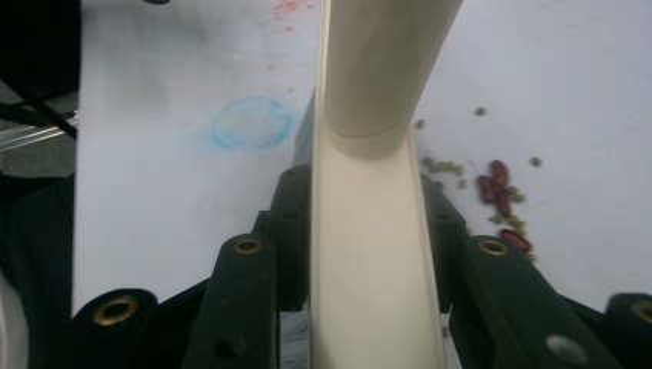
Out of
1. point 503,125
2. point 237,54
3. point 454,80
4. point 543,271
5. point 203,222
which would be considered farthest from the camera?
point 237,54

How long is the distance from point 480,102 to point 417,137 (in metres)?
0.051

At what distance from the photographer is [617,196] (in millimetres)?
166

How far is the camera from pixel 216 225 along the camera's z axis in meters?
0.169

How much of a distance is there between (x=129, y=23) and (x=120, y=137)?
0.418 feet

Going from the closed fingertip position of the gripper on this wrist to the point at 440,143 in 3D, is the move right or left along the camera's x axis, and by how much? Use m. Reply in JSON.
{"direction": "right", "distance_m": 0.056}

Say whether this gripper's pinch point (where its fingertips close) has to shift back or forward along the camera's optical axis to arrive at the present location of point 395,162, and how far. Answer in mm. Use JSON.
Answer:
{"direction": "back", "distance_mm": 23}

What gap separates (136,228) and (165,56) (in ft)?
0.466

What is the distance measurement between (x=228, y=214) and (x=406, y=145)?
0.111m

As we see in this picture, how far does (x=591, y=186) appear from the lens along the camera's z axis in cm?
17.0

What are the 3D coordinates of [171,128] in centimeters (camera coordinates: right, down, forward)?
(-9.6, -3.5, 20.7)

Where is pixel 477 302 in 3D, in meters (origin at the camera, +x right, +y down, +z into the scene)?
(0.029, 0.022, 0.062)

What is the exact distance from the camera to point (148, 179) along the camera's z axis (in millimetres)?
187

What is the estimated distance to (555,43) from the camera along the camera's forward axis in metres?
0.232

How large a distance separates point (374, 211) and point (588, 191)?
0.489ft

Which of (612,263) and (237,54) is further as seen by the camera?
(237,54)

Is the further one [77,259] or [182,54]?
[182,54]

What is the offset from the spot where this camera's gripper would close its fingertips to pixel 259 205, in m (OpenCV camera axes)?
(-0.043, 0.004, 0.062)

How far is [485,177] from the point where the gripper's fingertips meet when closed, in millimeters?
99

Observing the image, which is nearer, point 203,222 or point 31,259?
point 203,222

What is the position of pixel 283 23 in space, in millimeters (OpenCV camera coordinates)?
(-33, -126, 261)

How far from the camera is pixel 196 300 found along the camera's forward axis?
6.9cm

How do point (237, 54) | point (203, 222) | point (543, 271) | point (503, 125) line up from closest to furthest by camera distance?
1. point (543, 271)
2. point (203, 222)
3. point (503, 125)
4. point (237, 54)

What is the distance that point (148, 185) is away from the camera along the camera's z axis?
185 mm

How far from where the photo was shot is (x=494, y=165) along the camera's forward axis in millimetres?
180

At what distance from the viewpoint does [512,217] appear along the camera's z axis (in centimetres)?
16.3

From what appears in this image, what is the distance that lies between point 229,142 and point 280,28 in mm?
115
